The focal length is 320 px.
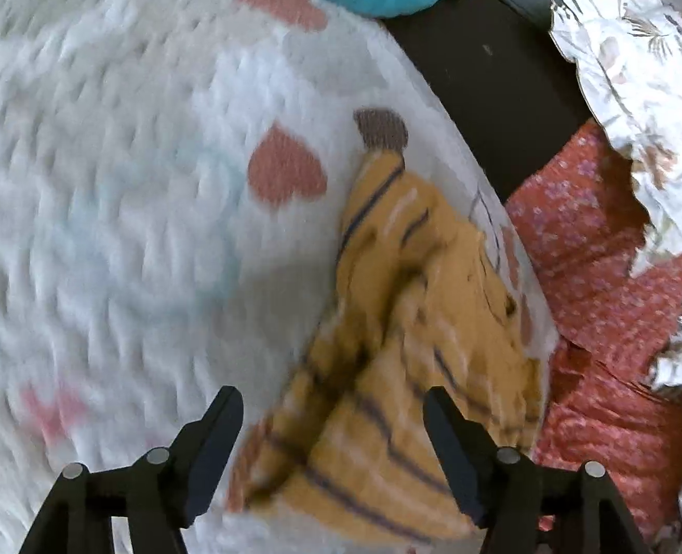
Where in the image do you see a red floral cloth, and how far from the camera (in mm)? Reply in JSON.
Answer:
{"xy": [605, 321], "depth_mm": 561}

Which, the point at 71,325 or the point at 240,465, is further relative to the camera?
the point at 240,465

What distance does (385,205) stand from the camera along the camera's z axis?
8.45 inches

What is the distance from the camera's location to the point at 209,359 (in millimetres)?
134

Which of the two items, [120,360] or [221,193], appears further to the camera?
[221,193]

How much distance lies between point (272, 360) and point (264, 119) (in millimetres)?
147

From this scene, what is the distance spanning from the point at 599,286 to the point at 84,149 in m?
0.789

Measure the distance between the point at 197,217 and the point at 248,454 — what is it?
0.394 feet

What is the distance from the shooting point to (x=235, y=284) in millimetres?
152

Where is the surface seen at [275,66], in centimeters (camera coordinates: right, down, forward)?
(-4.6, -15.6, 19.3)

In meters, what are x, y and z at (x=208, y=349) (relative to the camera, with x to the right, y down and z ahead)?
(-0.061, 0.033, 0.135)

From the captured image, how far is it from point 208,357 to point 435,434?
0.103 metres

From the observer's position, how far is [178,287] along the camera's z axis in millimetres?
131

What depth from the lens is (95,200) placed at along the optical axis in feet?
0.350

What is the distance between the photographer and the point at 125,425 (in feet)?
0.325

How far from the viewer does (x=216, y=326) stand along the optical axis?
141 mm

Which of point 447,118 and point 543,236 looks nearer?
point 447,118

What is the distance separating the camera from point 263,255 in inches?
6.60

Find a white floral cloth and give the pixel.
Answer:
[648,87]
